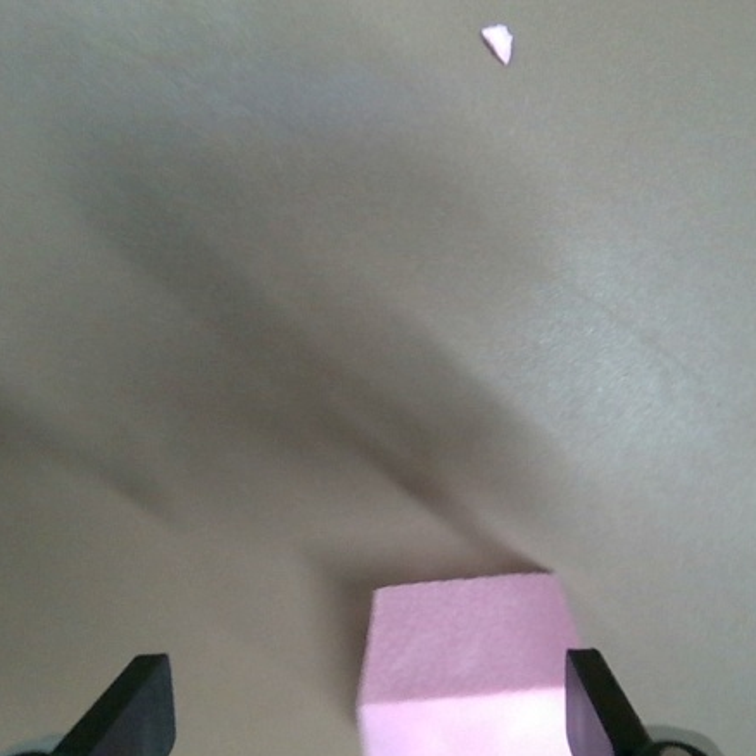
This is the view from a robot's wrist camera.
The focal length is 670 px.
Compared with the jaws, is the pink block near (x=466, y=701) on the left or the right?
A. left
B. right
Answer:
B
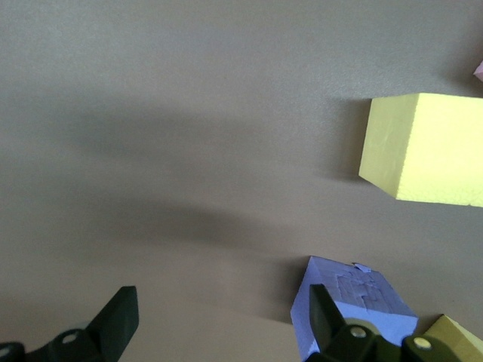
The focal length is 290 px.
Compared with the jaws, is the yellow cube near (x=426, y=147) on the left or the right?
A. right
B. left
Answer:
A
